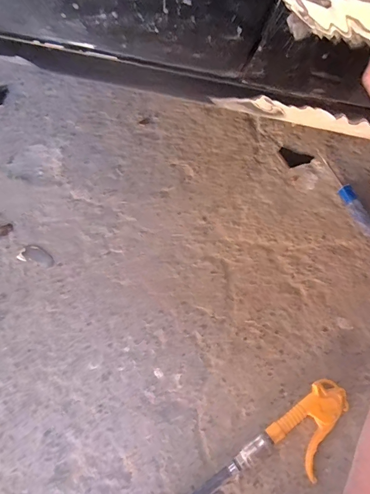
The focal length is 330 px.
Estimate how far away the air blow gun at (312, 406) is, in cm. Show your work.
Edge pixels: (272, 443), (336, 383)
Actual size ≈ 11.7 cm
Size in the image = sqrt((336 - 272)^2 + (443 - 383)^2) = 88 px
Depth = focal length * actual size / size in the image = 330 * 11.7 / 88 = 43.9 cm
